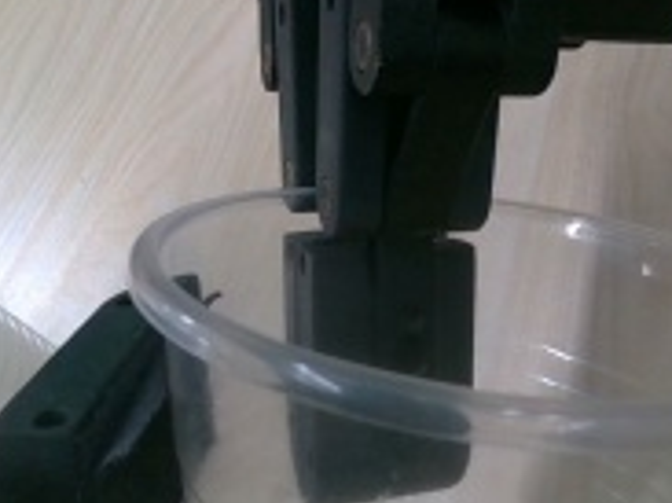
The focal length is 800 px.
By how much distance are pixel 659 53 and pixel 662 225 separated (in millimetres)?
59

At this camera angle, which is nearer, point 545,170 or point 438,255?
point 438,255

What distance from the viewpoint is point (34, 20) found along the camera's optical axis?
39.8cm

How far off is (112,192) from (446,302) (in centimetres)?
20.6

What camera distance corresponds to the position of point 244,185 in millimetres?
259

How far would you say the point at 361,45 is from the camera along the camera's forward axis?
0.088 metres

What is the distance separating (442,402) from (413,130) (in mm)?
44

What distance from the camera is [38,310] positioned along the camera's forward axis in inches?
10.52

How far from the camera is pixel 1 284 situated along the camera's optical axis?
0.284 m

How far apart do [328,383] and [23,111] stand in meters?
0.327

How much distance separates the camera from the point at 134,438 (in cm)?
7.2

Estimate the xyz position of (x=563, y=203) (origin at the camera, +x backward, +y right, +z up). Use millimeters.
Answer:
(-202, 59, 12)

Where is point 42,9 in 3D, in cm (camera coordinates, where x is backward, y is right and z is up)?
(-40.2, -14.3, 11.8)

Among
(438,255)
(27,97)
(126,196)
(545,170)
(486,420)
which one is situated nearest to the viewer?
(486,420)

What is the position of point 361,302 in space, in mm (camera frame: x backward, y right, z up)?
(-104, 3, -7)

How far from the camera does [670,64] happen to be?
214mm

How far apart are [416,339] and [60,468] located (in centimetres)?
5.3

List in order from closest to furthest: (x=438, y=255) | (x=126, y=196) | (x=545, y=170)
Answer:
(x=438, y=255)
(x=545, y=170)
(x=126, y=196)

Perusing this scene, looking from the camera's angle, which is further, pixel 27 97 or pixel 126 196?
pixel 27 97

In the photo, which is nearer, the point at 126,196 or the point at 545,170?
the point at 545,170

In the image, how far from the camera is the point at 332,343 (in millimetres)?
105

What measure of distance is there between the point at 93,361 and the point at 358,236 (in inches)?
1.50

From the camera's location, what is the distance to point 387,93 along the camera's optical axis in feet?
0.283
